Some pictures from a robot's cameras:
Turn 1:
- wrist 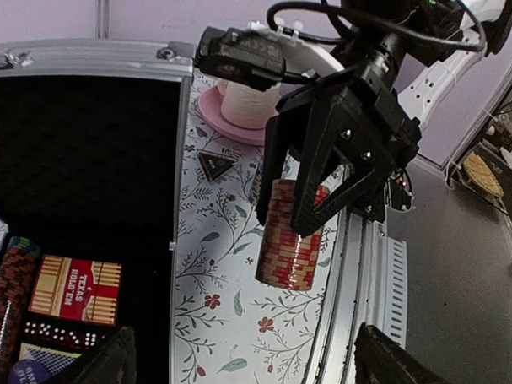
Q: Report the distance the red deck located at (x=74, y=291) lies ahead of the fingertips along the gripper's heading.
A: around 111 millimetres
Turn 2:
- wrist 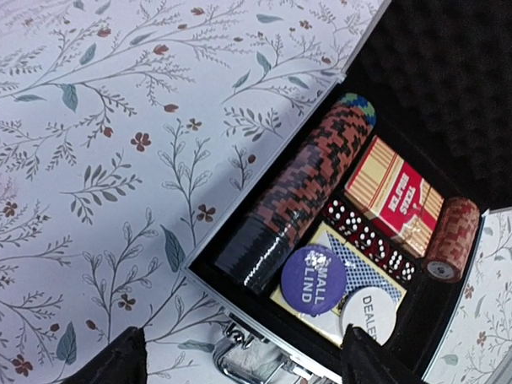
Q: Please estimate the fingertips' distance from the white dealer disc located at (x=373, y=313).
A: around 125 millimetres
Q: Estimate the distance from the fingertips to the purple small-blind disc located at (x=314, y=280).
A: around 95 millimetres
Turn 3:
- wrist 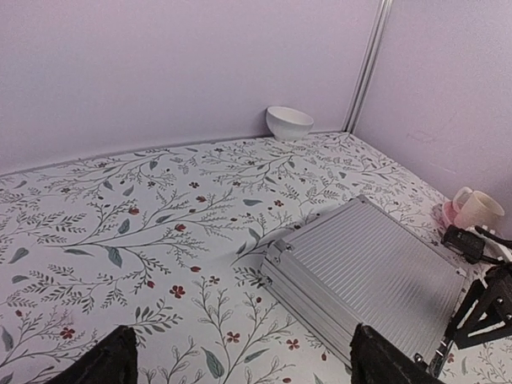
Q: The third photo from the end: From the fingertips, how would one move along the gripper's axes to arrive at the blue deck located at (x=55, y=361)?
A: left 167 millimetres, down 123 millimetres and forward 44 millimetres
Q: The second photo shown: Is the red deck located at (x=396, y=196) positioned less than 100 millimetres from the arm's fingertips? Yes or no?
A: no
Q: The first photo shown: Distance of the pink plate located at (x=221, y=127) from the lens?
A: around 487 millimetres
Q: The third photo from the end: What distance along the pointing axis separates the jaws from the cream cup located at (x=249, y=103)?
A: around 435 millimetres
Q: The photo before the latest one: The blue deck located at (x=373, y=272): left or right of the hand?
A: right
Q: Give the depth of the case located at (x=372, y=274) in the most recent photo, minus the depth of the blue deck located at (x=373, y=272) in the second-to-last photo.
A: 94 millimetres
